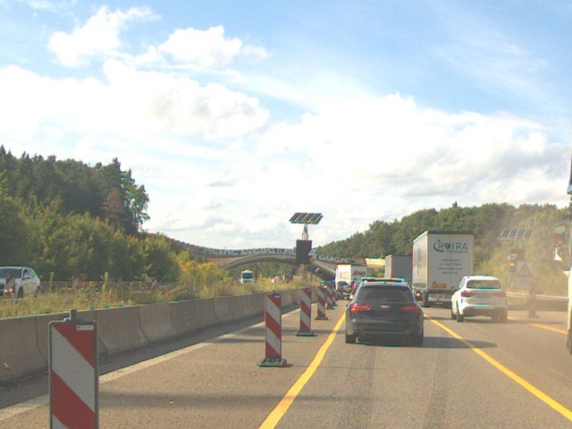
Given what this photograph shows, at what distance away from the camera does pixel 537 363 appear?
20.1 metres

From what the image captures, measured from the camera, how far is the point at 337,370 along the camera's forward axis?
17.8 metres

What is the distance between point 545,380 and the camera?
656 inches

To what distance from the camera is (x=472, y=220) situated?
58.5m

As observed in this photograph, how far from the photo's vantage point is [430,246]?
58401 millimetres

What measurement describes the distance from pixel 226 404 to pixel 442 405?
8.58 feet

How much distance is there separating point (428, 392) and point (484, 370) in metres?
4.26

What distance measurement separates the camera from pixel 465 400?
44.6 feet

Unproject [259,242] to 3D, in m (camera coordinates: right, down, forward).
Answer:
(-0.45, 0.47, 19.16)

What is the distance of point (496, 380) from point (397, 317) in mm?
8093

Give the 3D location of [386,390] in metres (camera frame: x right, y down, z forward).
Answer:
(1.35, 2.29, 14.76)

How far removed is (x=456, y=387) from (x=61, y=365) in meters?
9.66

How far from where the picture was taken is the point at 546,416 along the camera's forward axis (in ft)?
39.8

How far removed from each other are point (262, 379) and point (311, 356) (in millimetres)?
4939

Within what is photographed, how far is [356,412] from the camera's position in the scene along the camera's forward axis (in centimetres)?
1225

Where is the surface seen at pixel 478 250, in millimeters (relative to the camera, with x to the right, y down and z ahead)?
(10373, 1846, 58416)

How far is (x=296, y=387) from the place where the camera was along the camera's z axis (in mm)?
14996

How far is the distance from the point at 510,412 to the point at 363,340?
14.1 metres

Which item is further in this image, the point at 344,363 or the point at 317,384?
the point at 344,363
